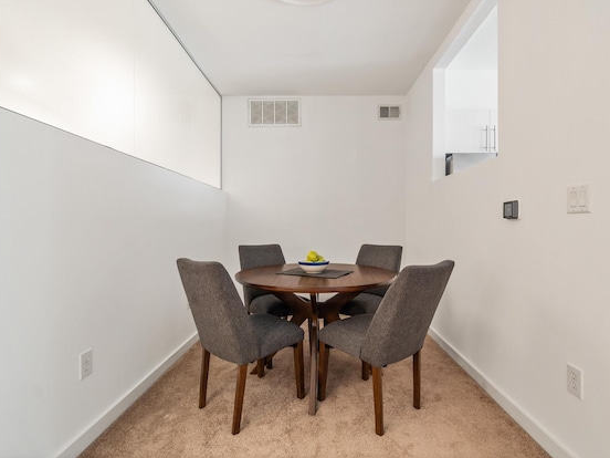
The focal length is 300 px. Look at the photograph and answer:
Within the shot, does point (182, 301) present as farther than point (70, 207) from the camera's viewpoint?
Yes

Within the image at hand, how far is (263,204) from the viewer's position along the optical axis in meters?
3.91

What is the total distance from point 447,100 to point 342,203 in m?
1.63

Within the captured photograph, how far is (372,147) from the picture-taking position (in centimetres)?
385

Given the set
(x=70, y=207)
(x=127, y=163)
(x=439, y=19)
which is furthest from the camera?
(x=439, y=19)

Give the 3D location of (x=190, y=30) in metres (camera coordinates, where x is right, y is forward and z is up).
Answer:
(-0.93, 2.54, 1.63)

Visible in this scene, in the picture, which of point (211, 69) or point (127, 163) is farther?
point (211, 69)

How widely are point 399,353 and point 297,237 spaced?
2474 mm

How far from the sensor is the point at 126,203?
192 centimetres

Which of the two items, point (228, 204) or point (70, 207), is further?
point (228, 204)

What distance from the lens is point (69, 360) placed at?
4.85 feet

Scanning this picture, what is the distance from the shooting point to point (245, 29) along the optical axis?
250 cm

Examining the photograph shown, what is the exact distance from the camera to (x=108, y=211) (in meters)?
1.77

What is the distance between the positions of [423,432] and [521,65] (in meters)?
2.05

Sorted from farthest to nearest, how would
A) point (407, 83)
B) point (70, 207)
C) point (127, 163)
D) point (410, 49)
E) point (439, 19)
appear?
point (407, 83) → point (410, 49) → point (439, 19) → point (127, 163) → point (70, 207)

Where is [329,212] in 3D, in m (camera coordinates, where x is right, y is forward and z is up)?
(0.33, 3.89, 0.21)

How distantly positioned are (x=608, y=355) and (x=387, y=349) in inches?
33.6

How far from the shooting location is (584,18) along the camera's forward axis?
1.20m

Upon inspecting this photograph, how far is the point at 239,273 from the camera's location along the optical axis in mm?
2157

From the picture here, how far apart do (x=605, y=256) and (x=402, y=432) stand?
4.11 feet

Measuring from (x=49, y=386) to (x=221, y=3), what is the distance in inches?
97.9

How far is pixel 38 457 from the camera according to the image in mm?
1310

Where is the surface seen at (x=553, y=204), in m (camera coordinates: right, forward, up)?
(1.18, 1.39, 0.12)
